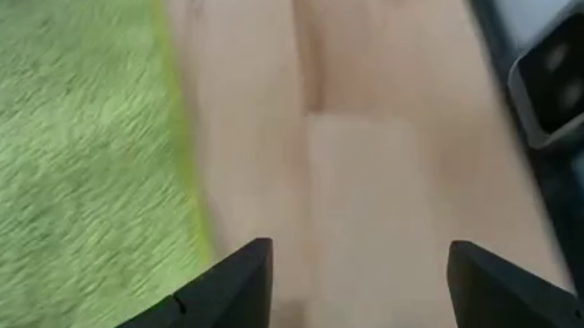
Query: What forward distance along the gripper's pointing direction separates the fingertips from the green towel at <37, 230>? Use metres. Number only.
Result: 0.021
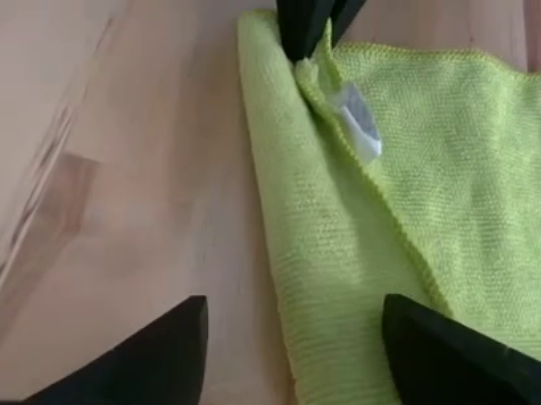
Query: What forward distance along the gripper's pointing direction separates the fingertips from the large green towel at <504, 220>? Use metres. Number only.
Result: 0.051
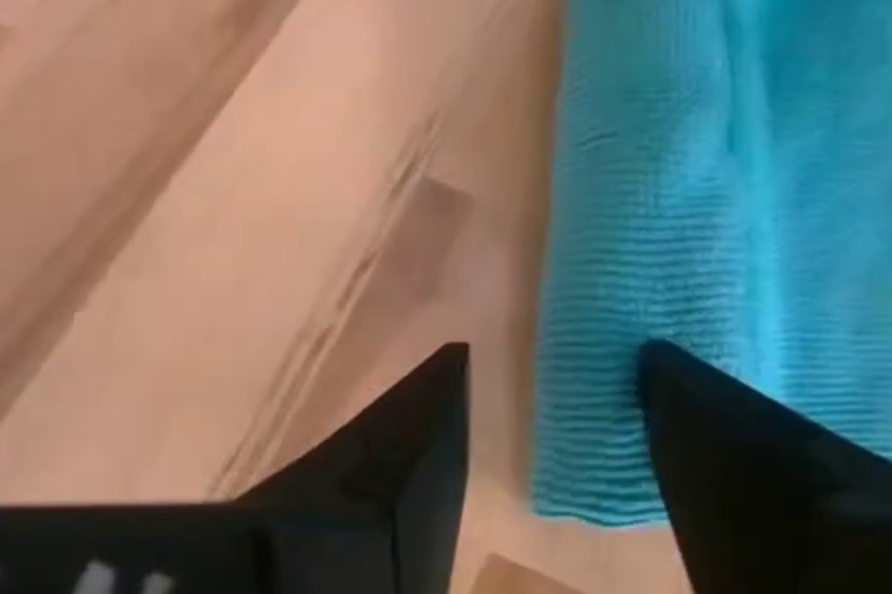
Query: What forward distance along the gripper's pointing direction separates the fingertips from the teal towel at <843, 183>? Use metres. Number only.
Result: 0.046
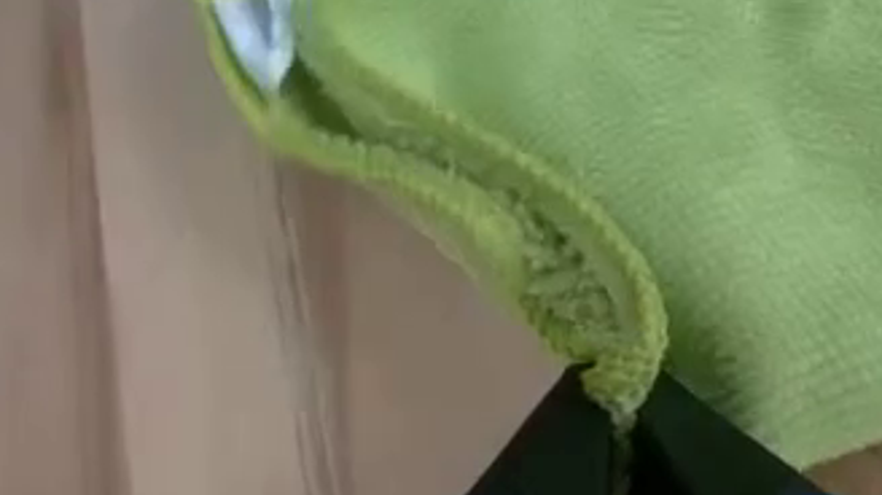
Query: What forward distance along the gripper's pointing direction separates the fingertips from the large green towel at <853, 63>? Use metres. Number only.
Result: 0.028
